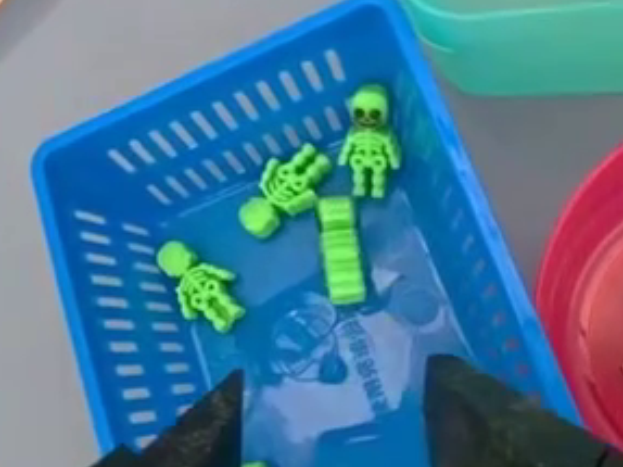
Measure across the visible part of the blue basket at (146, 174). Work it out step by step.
Real size ≈ 11.3 cm
Edges: (101, 445), (513, 265)
Size in the image = √((513 − 101)² + (445 − 265)²) = 450 px
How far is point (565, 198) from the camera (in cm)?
21.6
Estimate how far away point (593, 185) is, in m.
0.17
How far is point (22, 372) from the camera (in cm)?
25.9
